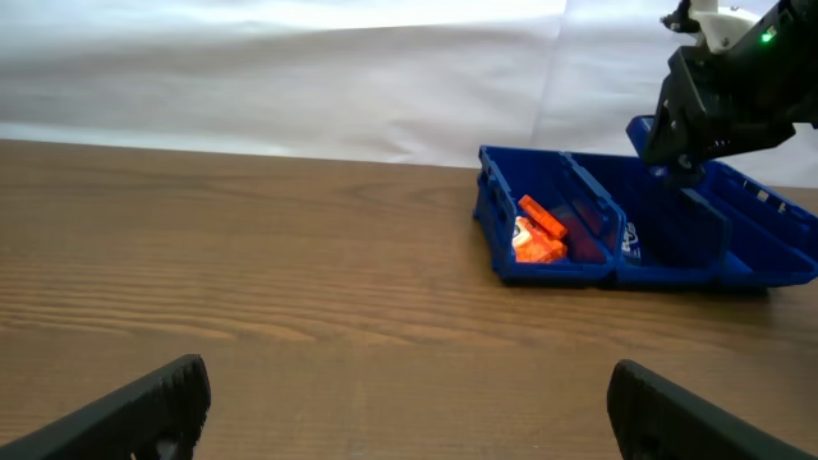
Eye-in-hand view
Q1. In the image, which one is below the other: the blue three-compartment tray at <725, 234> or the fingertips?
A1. The fingertips.

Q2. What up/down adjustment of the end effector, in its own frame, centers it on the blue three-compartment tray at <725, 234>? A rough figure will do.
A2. Down by 9 cm.

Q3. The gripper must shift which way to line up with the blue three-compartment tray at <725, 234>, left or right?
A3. Right.

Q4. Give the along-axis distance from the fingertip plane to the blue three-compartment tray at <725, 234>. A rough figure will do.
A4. 28 cm.

